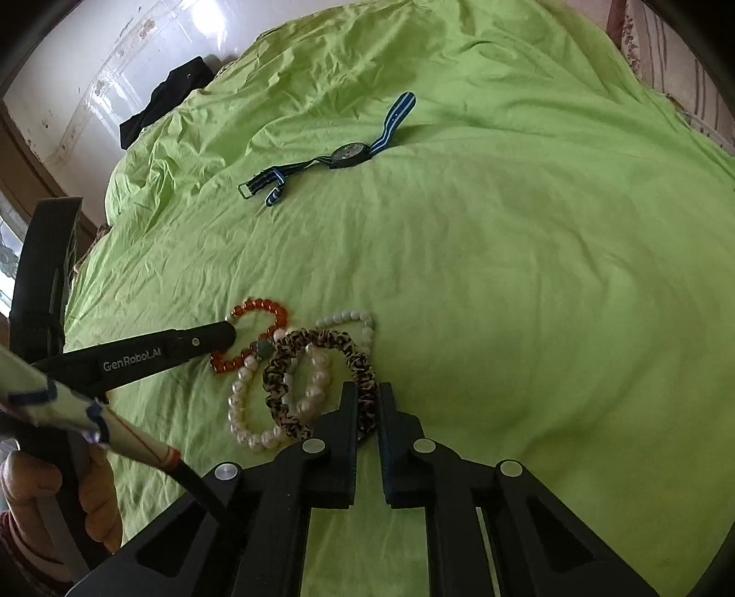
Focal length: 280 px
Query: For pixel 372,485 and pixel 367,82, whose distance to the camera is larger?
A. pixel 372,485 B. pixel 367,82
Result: B
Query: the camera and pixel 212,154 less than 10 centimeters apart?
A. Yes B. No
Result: B
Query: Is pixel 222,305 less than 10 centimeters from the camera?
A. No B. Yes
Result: A
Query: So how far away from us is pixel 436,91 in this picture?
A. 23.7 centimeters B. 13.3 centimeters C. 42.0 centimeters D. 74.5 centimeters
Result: A
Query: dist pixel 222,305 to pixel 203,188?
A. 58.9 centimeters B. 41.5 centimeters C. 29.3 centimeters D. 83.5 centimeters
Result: C
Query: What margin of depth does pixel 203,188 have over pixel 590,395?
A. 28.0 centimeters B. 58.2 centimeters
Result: A
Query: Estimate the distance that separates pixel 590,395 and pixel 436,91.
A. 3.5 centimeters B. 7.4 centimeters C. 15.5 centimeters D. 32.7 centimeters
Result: D
